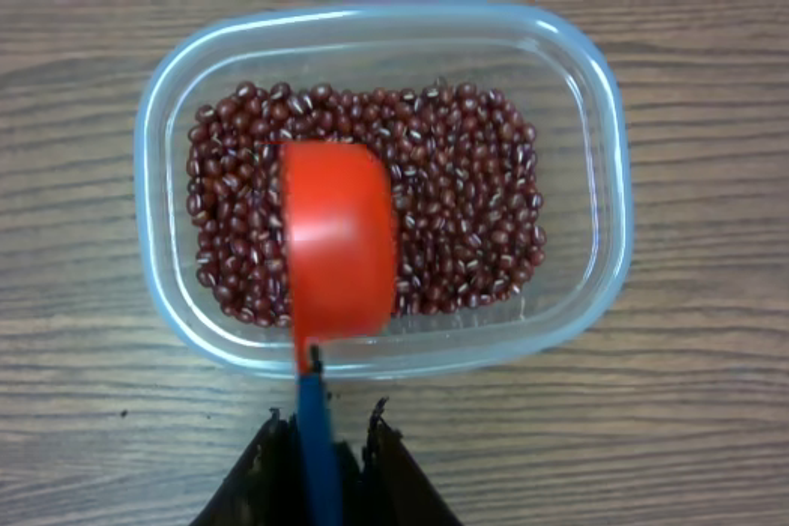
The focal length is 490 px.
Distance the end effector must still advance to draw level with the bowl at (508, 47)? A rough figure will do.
4 in
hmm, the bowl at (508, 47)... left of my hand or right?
right
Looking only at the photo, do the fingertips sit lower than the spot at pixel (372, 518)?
no
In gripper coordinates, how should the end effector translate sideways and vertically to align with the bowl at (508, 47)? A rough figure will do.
right: 2 in, up: 3 in
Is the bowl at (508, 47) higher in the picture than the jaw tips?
yes
